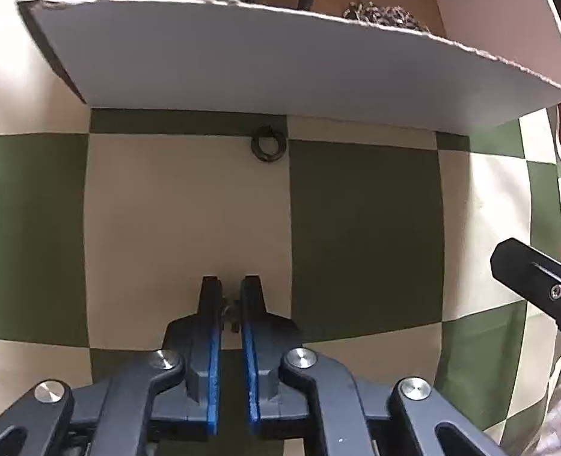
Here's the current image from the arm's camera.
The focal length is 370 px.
[request] Quick one: depth of the cardboard box seen at (285, 64) in centimeters? Digits only.
[reply] 9.0
[request] How far does the surface at (456, 308) lie from the point of view of this shot in centimeters? Digits only.
[reply] 16.3
[request] For this image, determine the depth of the surface at (451, 338). Give it in centimeters. Digits only.
[reply] 16.2
[request] From this vantage point, how far off is the surface at (521, 127) in centimeters? Digits only.
[reply] 18.3
[request] The cardboard box seen at (285, 64) from the surface at (226, 124), distance in centimeters? Digits only.
[reply] 4.9
[request] What distance separates the surface at (284, 275) from the camera in centimeters? Digits only.
[reply] 13.8
[request] Distance of the surface at (314, 121) from the lens in centimeters? Digits only.
[reply] 14.3
